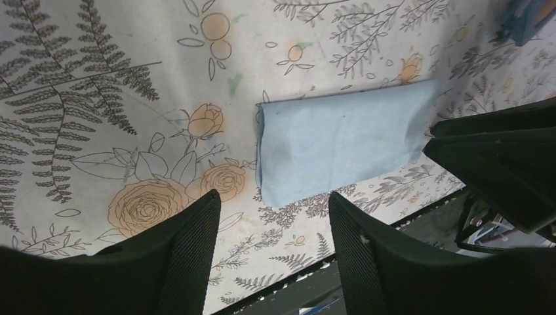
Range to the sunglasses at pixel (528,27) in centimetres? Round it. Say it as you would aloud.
Nineteen centimetres.

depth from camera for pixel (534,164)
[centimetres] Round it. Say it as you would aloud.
Seventeen centimetres.

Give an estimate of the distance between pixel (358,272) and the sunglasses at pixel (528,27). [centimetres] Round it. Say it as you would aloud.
Twenty-two centimetres.

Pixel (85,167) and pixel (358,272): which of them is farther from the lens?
Pixel (85,167).

